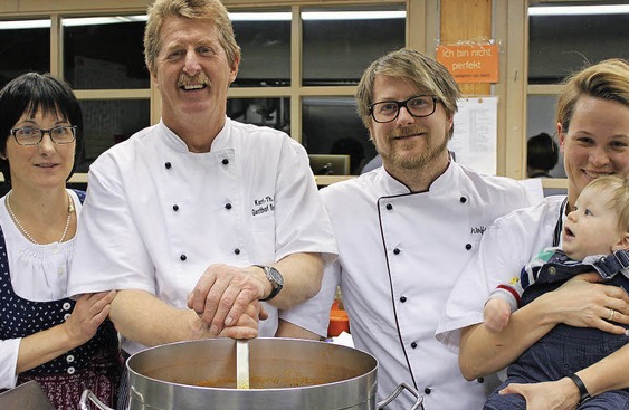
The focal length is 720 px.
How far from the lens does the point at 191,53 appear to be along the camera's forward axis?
1555 millimetres

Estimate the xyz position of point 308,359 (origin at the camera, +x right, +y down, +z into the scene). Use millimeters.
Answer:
(-9, 251, 1171)

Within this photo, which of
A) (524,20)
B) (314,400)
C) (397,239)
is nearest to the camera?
(314,400)

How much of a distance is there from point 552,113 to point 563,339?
1.94 m

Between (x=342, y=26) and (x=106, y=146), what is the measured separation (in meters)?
1.34

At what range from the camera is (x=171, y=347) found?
1.13 meters

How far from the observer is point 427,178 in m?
1.82

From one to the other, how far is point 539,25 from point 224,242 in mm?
2205

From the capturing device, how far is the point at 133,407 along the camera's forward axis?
98cm

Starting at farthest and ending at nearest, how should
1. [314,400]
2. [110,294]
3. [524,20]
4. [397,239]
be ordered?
1. [524,20]
2. [397,239]
3. [110,294]
4. [314,400]

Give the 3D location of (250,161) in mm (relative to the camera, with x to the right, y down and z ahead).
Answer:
(-148, -101, 1676)

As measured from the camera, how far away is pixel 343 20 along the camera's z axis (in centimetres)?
340

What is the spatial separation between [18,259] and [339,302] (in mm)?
1662

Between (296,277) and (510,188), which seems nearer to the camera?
(296,277)

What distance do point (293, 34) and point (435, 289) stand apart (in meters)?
1.96

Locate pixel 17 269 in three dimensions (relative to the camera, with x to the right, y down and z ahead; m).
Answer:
(-0.69, 0.15, 1.66)

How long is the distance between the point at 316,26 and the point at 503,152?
105cm

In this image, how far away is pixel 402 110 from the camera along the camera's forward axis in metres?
1.74

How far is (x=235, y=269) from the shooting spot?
121 cm

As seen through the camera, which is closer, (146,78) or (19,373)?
(19,373)

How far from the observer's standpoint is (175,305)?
156 cm

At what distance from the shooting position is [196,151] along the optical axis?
5.51ft
